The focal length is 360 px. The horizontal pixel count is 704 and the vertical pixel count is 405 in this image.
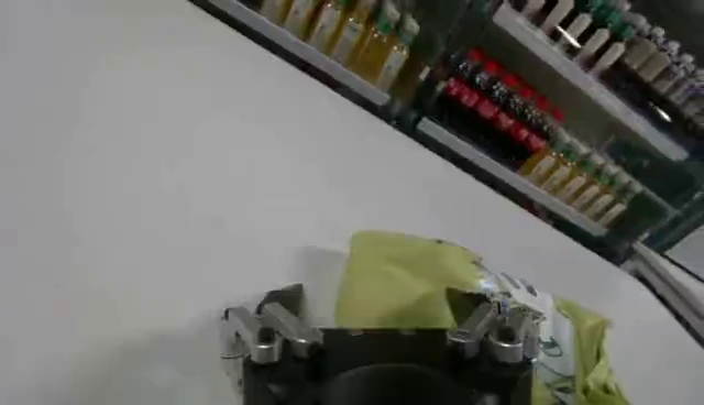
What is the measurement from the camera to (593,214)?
4.443 feet

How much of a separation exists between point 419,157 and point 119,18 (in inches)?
16.53

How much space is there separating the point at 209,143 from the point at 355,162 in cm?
18.2

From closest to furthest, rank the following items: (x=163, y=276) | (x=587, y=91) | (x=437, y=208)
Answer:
1. (x=163, y=276)
2. (x=437, y=208)
3. (x=587, y=91)

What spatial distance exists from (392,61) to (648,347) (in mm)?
883

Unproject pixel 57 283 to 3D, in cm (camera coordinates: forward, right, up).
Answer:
(16.1, -13.2, -3.4)

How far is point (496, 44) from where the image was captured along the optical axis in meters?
1.301

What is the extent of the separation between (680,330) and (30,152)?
972 mm

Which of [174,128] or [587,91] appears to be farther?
[587,91]

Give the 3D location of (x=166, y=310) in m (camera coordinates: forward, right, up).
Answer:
(0.179, -0.092, -0.051)

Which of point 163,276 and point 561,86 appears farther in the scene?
point 561,86

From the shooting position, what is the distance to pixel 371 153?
1.584 ft

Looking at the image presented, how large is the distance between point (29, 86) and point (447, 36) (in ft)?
2.936

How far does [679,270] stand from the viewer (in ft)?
4.194

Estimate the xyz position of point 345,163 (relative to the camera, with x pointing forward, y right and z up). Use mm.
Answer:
(419, -8, 50)

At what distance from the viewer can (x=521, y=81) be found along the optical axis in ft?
3.725

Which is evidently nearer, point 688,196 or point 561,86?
point 688,196

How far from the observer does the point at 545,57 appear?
41.84 inches

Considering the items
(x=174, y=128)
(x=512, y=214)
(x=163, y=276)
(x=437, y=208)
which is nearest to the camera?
(x=163, y=276)

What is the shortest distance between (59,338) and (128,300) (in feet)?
0.097

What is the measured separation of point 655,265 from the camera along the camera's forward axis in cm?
116.5

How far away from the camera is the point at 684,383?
507mm

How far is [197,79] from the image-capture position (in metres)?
0.372
